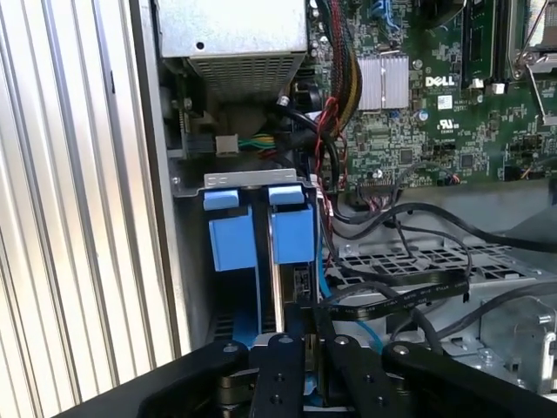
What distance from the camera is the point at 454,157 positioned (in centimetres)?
31.3

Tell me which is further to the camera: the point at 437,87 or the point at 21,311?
the point at 21,311

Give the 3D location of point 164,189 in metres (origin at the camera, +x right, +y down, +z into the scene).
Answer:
(-0.050, -0.011, 0.153)

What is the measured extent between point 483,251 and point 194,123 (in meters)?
0.27

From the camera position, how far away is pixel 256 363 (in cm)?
9.9

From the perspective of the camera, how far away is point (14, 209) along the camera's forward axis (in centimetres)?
30.8

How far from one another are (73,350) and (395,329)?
0.30 metres

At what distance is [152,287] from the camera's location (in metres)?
0.33

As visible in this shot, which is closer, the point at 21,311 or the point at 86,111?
the point at 86,111

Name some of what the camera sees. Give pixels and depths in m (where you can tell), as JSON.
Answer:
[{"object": "flat black cable", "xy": [391, 300]}, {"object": "disk", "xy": [291, 239], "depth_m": 0.171}]

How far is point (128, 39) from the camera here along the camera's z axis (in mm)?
298

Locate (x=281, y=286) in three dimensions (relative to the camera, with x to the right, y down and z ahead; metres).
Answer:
(0.002, 0.038, 0.181)

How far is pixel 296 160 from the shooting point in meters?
0.25

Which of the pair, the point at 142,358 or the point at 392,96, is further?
the point at 142,358

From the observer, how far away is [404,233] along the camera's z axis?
1.094 feet

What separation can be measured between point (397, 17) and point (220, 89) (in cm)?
17.4

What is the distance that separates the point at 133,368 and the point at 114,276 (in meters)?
0.10

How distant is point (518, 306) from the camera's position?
214 millimetres
